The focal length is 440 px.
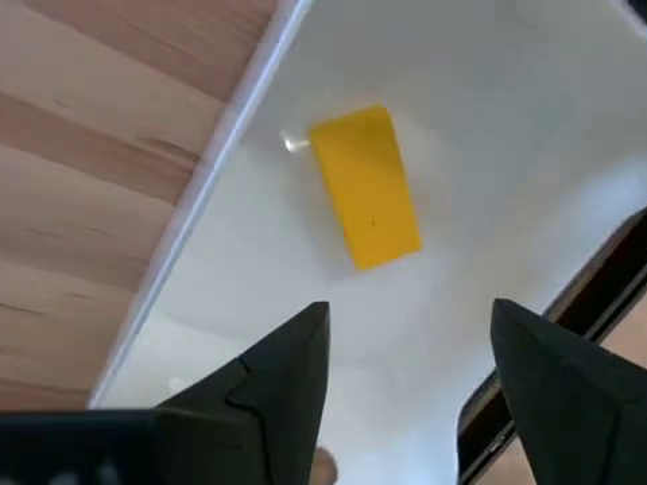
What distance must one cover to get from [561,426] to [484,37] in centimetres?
14.6

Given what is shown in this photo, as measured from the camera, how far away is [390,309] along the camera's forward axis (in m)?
0.226

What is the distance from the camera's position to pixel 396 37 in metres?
0.157

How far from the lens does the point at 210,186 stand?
0.173 m

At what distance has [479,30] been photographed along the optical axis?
16.1 centimetres

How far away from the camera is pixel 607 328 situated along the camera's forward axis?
242 mm

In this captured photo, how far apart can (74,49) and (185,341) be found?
0.125m

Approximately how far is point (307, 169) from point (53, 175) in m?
0.090

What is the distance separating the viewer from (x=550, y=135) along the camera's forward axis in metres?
0.190

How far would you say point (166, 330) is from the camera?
20.4cm

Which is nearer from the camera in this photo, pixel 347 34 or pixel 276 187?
pixel 347 34

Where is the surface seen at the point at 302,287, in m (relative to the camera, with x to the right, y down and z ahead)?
(-0.009, 0.021, 0.209)

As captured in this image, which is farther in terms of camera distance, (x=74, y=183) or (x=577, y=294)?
(x=577, y=294)

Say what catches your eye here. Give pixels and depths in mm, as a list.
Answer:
- white tray (527,162): 196 mm
- yellow block (363,206): 173 mm

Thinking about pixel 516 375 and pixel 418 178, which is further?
pixel 418 178

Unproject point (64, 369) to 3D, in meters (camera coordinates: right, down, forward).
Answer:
(-0.115, 0.057, 0.207)

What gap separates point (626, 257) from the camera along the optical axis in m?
0.233

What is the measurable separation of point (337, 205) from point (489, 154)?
77 millimetres
